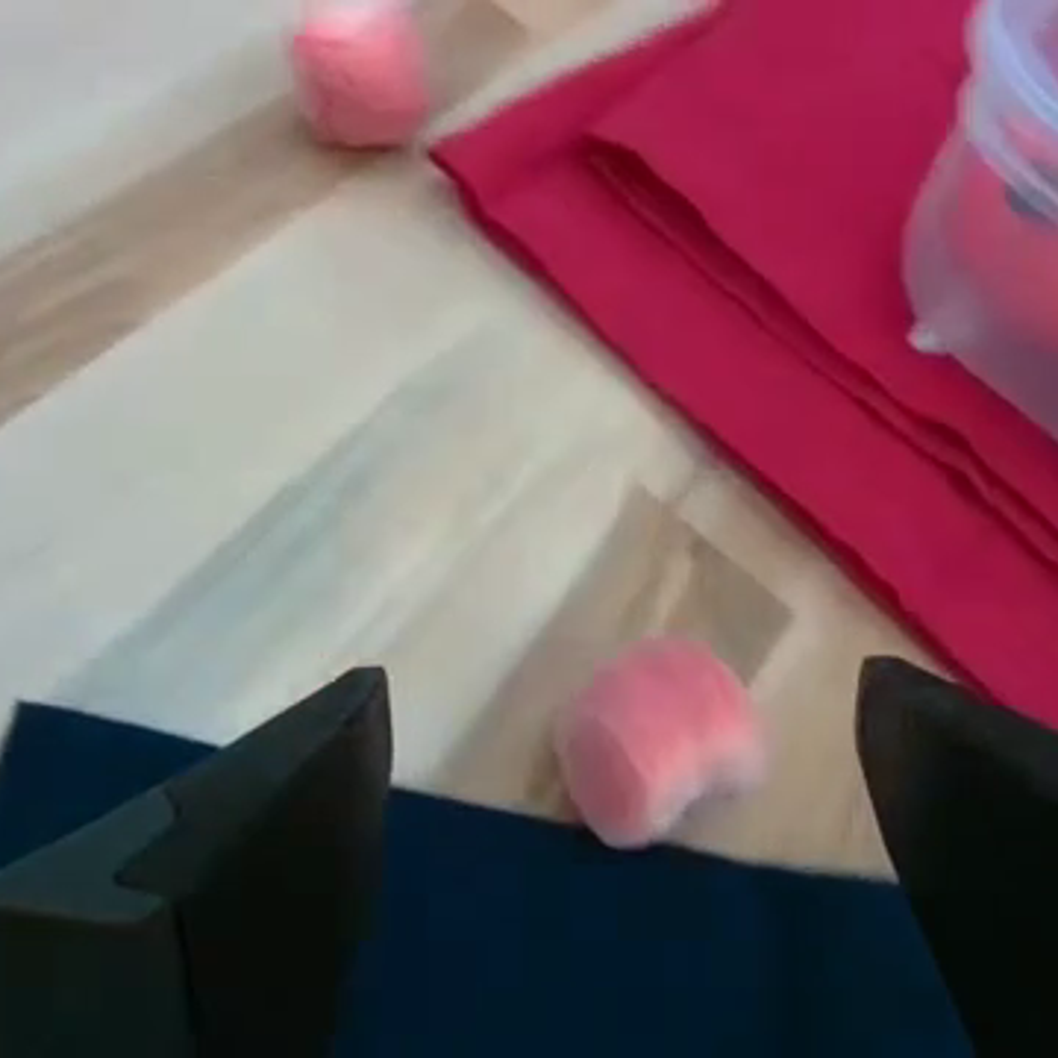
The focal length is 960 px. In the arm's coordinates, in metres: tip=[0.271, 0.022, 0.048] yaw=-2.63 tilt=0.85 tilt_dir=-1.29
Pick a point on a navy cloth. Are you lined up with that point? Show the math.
Navy cloth: pixel (565, 950)
Going straight down, the gripper lands at: (507, 802)
Error right in the image ≈ 0.010 m
Error up in the image ≈ -0.023 m
Image right, in the arm's axes = (cos(yaw), sin(yaw)) = (cos(-2.63), sin(-2.63)) = (-0.872, -0.490)
Image up, in the arm's axes = (-sin(yaw), cos(yaw)) = (0.490, -0.872)
Move = error right · image right + error up · image up = 0.010 · (-0.872, -0.490) + (-0.023) · (0.490, -0.872) = (-0.020, 0.015) m
Target = tip + move = (0.271, 0.022) + (-0.020, 0.015) = (0.251, 0.037) m
Length of the move = √((-0.020)² + 0.015²) = 0.025 m
Lined up (within 0.02 m)? 0.025 ≥ 0.02, so no
